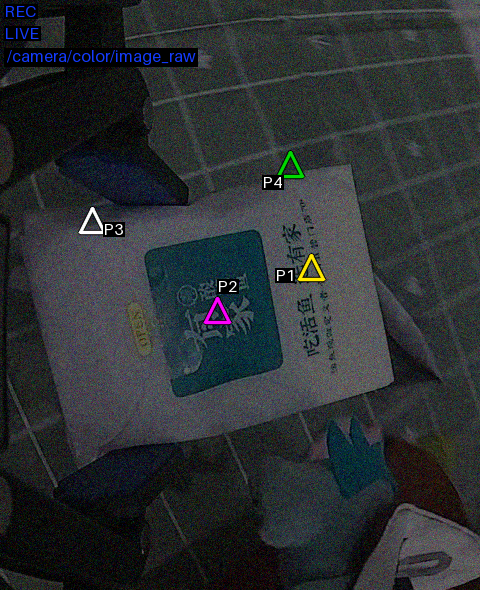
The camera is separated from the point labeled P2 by 14.4 cm.
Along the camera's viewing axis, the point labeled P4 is 36.8 cm out.
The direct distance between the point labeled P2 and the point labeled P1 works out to 2.7 cm.
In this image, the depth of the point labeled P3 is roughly 13.8 cm.
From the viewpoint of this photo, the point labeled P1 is 15.3 cm away.
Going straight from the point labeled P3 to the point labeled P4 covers 24.8 cm.
